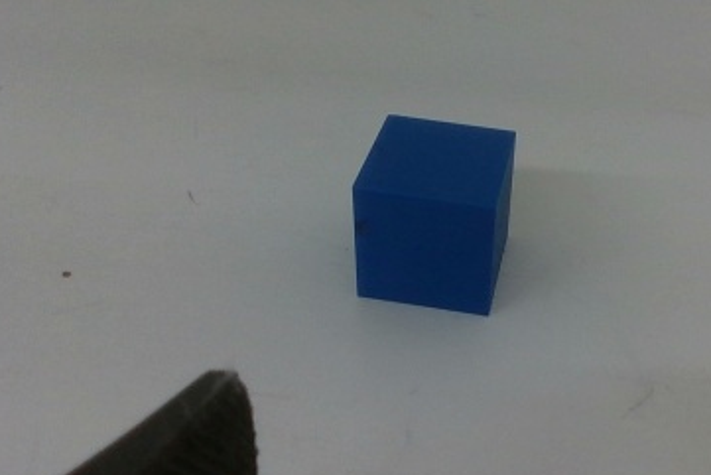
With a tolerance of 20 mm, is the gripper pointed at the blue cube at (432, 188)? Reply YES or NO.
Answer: NO.
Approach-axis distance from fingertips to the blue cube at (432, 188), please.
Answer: 7.2 in.
